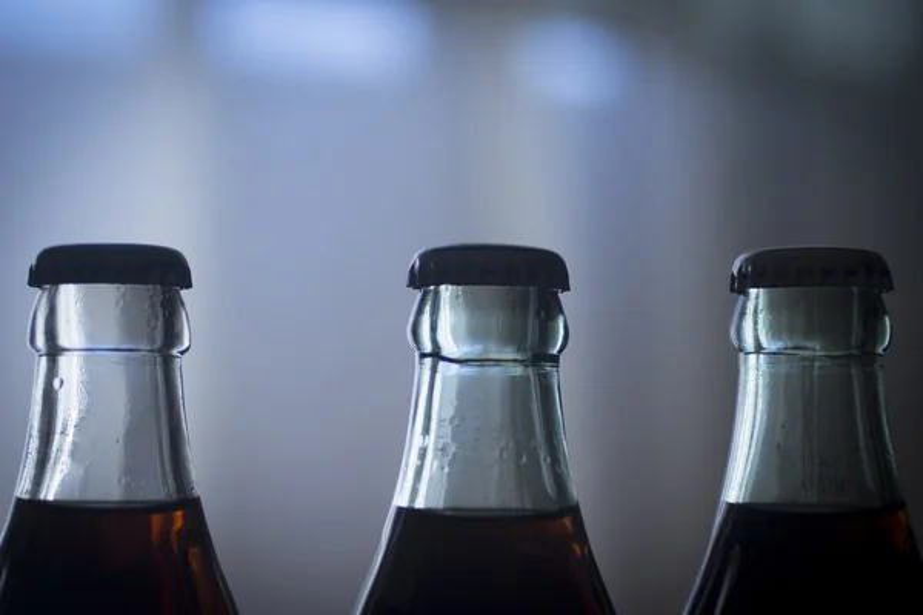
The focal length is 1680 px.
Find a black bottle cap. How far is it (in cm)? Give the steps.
Location: (111, 265)
Edge pixels: (33, 265), (188, 266)
Apparent size = √((188 − 33)² + (266 − 265)²) = 155 px
True size ≈ 3.1 cm
Distance from the camera = focal length × true size ÷ apparent size = 1680 × 3.1 ÷ 155 = 33.6 cm
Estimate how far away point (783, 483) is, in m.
0.350
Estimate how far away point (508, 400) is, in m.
0.343
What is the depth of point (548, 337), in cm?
33.9
